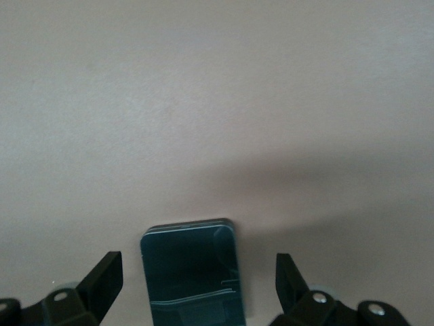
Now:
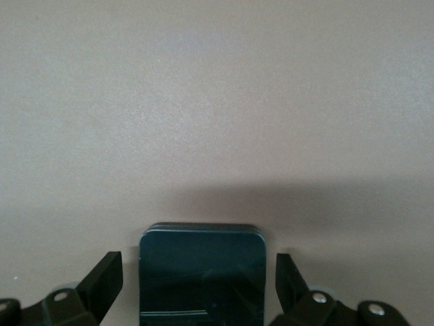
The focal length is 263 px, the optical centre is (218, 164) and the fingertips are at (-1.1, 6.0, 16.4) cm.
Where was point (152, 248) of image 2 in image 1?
[152, 248]
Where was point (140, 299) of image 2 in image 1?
[148, 292]
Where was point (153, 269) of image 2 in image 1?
[156, 265]
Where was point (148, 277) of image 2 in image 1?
[152, 272]
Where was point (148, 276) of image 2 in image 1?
[153, 271]
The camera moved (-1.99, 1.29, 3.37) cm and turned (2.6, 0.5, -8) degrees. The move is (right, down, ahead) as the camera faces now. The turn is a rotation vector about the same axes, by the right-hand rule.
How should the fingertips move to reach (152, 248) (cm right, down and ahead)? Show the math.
Same point in image 1: (152, 248)
Lens distortion: small
With the camera's turn undone = (152, 248) rotated by (-2.6, -0.5, 8) degrees = (136, 251)
Shift in x = 136 - 152 = -16 px
Pixels from centre = 136 - 218 = -82 px
Depth = (focal length · move right - pixels from centre · move ahead) / shift = (263 · (-1.99) - (-82) · 3.37) / (-16) = (-523.37 - (-276.34)) / (-16) = -247.03 / (-16) = 15.4 cm
Right of the camera = (x - centre x) · depth / focal length = (152 - 218) · 15.4 / 263 = -3.9 cm
Down from the camera = (y - centre y) · depth / focal length = (248 - 164) · 15.4 / 263 = 4.9 cm
From the fingertips = (right, down, depth) - fingertips = (-3.9, 4.9, 15.4) - (-1.1, 6.0, 16.4) = (-2.8, -1.1, -1.0) cm
Would the fingertips close on that exact spot? maybe
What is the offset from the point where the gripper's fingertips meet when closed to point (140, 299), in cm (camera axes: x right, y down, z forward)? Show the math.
Same point in image 1: (148, 292)
Lens distortion: small
With the camera's turn undone = (148, 292) rotated by (-2.6, -0.5, 8) degrees = (125, 296)
Shift in x = 125 - 140 = -15 px
Pixels from centre = 125 - 218 = -93 px
Depth = (focal length · move right - pixels from centre · move ahead) / shift = (263 · (-1.99) - (-93) · 3.37) / (-15) = (-523.37 - (-313.41)) / (-15) = -209.96 / (-15) = 14.0 cm
Right of the camera = (x - centre x) · depth / focal length = (140 - 218) · 14.0 / 263 = -4.2 cm
Down from the camera = (y - centre y) · depth / focal length = (299 - 164) · 14.0 / 263 = 7.2 cm
From the fingertips = (right, down, depth) - fingertips = (-4.2, 7.2, 14.0) - (-1.1, 6.0, 16.4) = (-3.1, 1.2, -2.4) cm
Would the fingertips close on that exact spot? maybe
